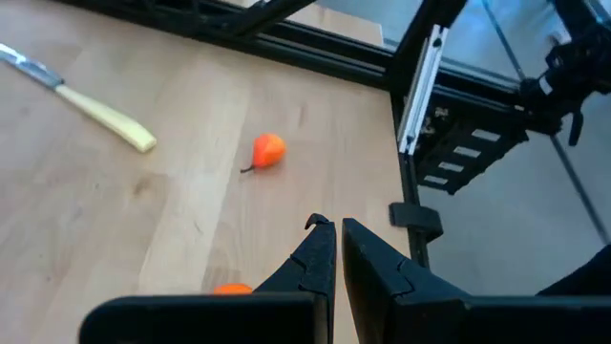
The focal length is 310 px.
[INFO] pixel column 524, row 237 z distance from camera: 57 in
[INFO] camera-to-pale yellow handle located at column 110, row 119 distance: 11 in
[INFO] pixel column 514, row 173 depth: 66 in
[INFO] distance from camera to pixel column 378, row 275: 3 in
[INFO] pixel column 26, row 250 depth value: 9 in
[INFO] pixel column 159, row 96 depth value: 13 in
[INFO] pixel column 328, row 52 z distance from camera: 17 in
[INFO] measured depth of pixel column 397, row 236: 12 in
